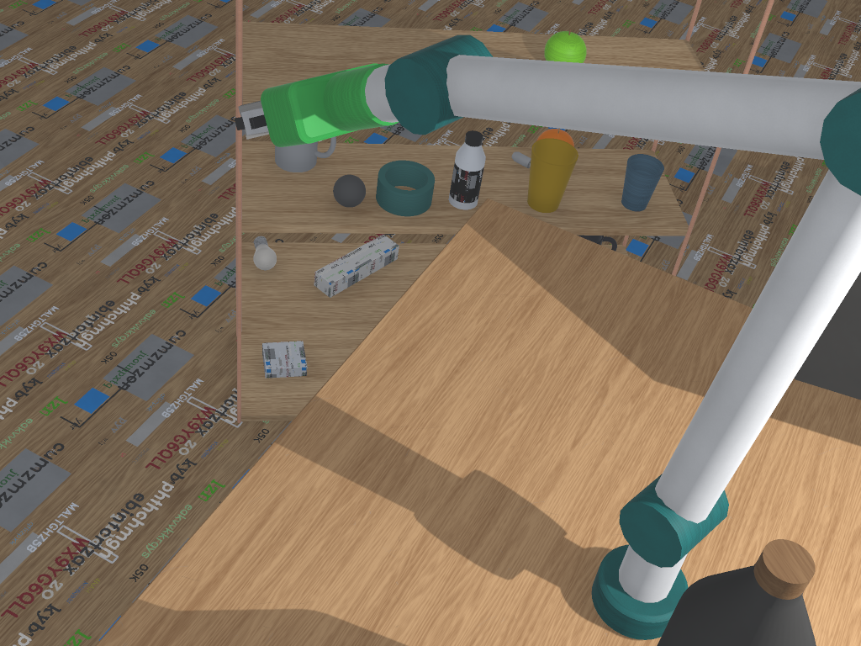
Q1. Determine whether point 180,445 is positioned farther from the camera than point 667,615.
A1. yep

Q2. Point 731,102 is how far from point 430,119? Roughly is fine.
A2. Taking depth into account, point 430,119 and point 731,102 are 25 cm apart.

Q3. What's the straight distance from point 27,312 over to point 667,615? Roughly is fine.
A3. The 3D distance between point 27,312 and point 667,615 comes to 181 cm.

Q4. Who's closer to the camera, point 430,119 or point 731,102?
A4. Between point 731,102 and point 430,119, the nearer to the camera turns out to be point 731,102.

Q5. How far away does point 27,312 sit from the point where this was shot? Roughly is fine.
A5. From the lens, point 27,312 is about 238 cm away.

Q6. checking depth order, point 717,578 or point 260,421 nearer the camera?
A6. Depth-wise, of point 717,578 and point 260,421, the nearer is point 717,578.

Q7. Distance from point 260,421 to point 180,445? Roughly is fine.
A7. The distance of point 180,445 from point 260,421 is about 16 cm.

